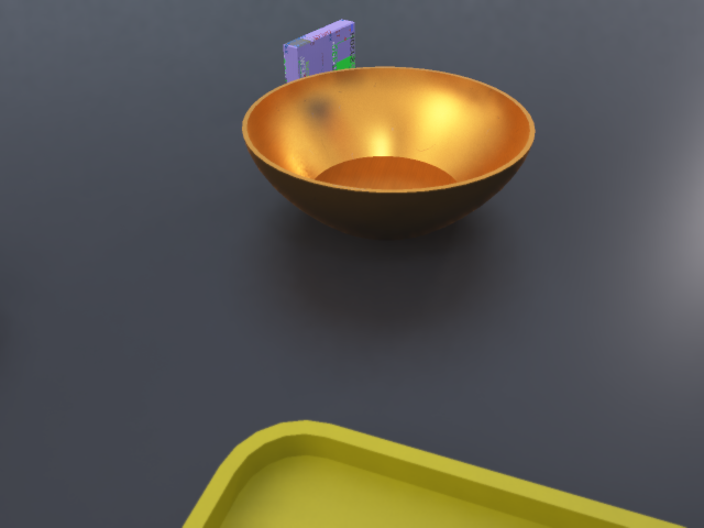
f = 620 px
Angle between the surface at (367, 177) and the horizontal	0 degrees
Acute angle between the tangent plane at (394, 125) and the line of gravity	40 degrees
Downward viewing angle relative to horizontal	38 degrees
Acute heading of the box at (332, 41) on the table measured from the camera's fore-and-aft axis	35 degrees
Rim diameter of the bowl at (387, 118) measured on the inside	5 inches
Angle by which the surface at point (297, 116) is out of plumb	29 degrees
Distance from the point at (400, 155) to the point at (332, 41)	5 inches
